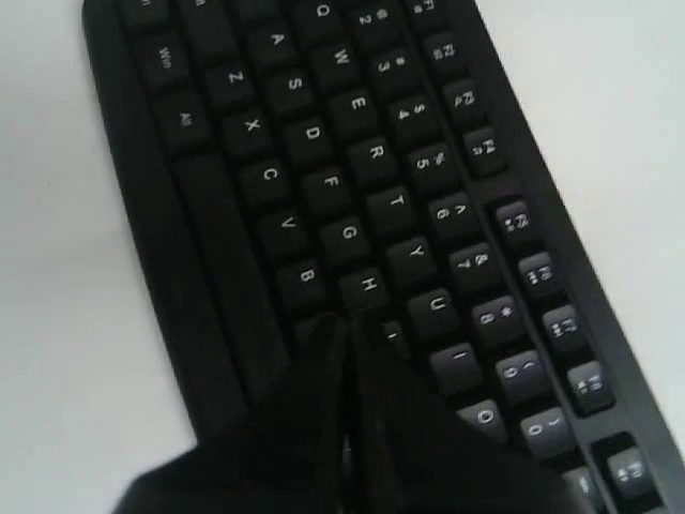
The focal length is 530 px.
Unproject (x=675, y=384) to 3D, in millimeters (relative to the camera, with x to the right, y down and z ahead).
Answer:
(115, 52, 183)

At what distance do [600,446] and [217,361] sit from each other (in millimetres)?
122

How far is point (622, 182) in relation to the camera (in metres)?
0.197

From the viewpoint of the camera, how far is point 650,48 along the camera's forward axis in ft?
0.678

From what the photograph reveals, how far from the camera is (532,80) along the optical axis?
204 mm

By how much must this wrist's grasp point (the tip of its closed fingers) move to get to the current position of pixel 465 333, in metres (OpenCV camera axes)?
(0.038, -0.002, 0.049)

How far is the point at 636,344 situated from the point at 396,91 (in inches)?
4.79

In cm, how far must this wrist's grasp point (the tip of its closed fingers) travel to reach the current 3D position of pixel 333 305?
5.2

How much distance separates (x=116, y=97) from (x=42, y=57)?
0.041 metres

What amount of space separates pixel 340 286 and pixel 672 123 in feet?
0.464

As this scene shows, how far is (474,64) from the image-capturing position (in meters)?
0.187

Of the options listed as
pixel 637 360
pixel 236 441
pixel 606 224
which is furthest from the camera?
pixel 606 224

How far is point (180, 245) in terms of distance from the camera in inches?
6.98

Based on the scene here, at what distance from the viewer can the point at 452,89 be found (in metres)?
0.183

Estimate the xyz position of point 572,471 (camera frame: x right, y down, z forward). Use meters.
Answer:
(0.069, 0.071, 0.160)

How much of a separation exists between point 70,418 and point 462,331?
0.438 feet

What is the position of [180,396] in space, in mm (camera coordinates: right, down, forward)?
(-55, 55, 180)

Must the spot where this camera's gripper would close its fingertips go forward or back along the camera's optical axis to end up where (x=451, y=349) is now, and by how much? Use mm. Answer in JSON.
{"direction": "forward", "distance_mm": 47}

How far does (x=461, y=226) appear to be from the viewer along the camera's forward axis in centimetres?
17.5

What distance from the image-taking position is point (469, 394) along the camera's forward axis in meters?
0.165

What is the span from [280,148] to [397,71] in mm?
49

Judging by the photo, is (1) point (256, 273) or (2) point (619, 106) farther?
(2) point (619, 106)

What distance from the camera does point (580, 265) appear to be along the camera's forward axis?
17.5 cm

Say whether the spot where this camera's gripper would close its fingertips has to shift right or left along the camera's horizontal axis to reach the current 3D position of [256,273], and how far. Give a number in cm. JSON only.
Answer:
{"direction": "left", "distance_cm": 2.9}

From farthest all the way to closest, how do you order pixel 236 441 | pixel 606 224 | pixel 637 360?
pixel 606 224, pixel 637 360, pixel 236 441

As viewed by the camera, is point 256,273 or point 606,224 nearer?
point 256,273

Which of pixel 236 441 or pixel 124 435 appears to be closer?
pixel 236 441
